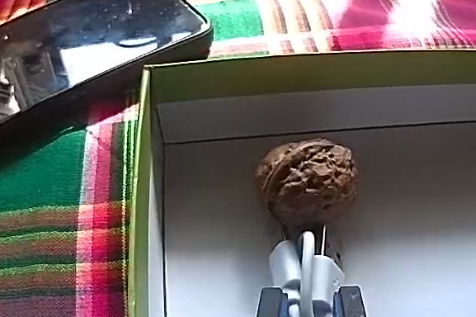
Which way in the image should the walnut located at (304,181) be dragged so it ends up nearer the phone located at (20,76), left or right? Answer: left
If a detector's box slid from the phone onto the walnut by mistake, did it slide right or left? Answer: right
